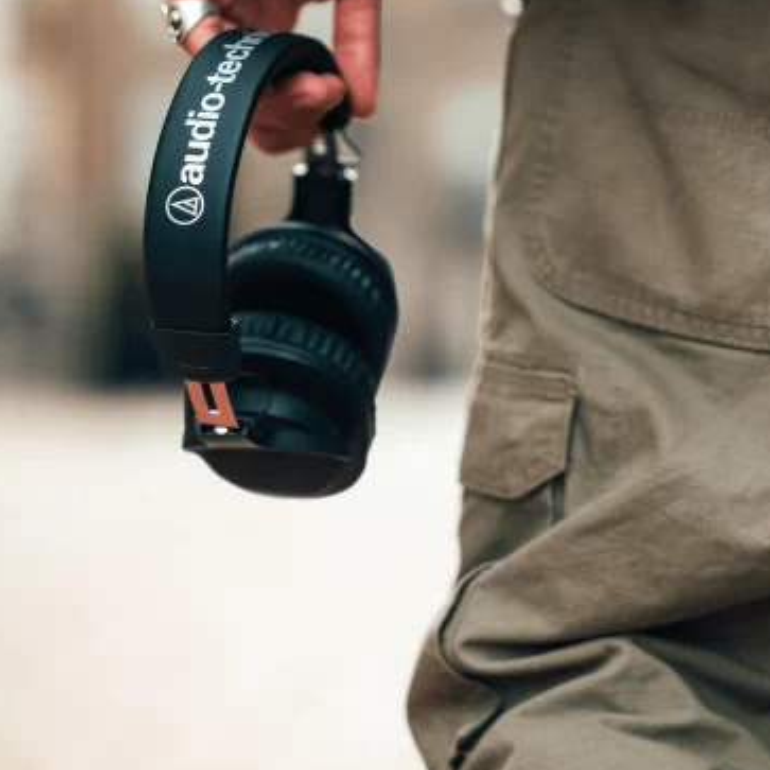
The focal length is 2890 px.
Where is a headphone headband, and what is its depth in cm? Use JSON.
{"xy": [213, 191], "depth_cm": 117.3}
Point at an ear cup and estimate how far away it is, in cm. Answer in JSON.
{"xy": [298, 410], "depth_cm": 122.3}
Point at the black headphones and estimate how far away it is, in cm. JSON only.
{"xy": [272, 289], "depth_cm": 127.5}
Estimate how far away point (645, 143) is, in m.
1.226
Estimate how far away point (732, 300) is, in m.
1.188
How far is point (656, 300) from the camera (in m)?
1.210
